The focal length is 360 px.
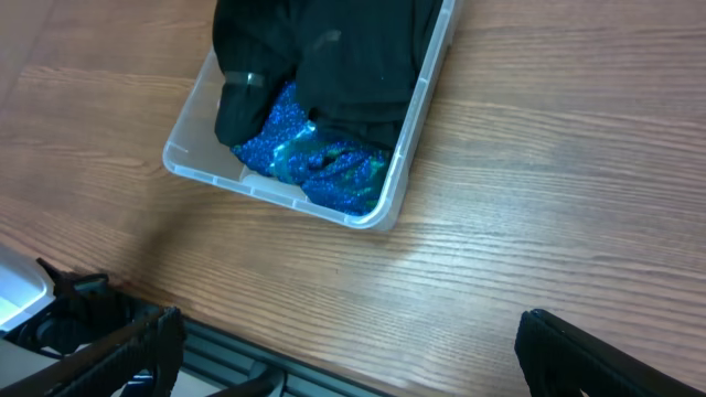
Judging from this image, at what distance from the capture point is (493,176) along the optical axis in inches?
16.91

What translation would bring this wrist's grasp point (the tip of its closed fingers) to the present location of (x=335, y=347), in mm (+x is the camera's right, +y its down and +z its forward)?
(-16, 146, 333)

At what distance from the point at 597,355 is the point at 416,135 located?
0.323 meters

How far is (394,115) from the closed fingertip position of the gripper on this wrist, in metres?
0.302

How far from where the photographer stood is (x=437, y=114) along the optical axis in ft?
1.551

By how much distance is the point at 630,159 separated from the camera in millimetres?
391

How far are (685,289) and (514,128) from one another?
234mm

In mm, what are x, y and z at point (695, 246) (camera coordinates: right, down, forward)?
(344, 49, 354)

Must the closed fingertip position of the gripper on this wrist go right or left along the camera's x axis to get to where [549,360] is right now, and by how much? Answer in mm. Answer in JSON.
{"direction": "right", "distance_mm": 46}

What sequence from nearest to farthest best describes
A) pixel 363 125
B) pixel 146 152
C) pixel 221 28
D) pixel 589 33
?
pixel 363 125 < pixel 221 28 < pixel 589 33 < pixel 146 152

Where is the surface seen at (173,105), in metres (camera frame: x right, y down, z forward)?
(-0.308, -0.161, 0.623)

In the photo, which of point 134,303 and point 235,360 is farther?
point 134,303

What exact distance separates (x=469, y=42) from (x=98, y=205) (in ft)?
2.128

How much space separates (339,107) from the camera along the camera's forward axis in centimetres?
35.3

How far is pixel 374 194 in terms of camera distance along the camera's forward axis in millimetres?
378

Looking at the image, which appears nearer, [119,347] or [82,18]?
[119,347]

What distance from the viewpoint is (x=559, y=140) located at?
419 mm

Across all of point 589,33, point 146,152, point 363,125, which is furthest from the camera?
point 146,152

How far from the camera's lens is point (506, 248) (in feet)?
1.323

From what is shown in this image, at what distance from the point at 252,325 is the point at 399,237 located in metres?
0.225

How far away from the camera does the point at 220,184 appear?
0.395 m

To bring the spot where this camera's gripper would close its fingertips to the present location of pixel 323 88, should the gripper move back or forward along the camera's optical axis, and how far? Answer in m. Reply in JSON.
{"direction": "forward", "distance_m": 0.260}

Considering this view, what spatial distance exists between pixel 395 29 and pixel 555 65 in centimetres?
21.4

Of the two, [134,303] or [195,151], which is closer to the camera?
[195,151]

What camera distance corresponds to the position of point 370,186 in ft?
1.236

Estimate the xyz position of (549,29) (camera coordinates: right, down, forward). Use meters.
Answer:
(0.260, -0.218, 0.461)

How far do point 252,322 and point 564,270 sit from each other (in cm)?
37.9
